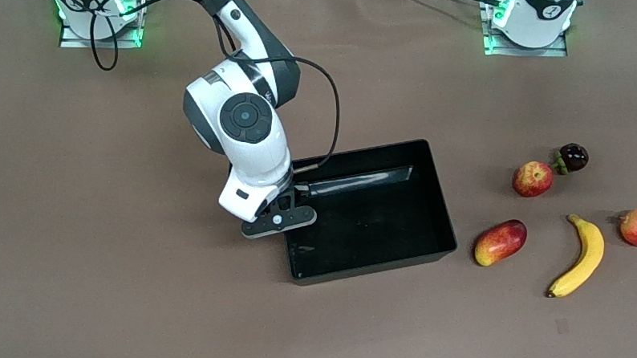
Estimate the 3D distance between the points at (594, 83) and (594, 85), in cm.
0.5
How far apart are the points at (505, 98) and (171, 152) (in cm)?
77.4
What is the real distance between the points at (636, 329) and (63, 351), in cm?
113.6
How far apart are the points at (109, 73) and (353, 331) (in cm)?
81.9
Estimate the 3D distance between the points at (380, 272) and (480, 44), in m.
0.622
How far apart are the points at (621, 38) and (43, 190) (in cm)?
139.3
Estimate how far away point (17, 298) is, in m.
1.060
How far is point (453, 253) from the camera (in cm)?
109.0
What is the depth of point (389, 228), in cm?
110.9
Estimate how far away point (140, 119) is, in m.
1.192
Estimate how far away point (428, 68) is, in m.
1.237
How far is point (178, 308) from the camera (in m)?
1.054
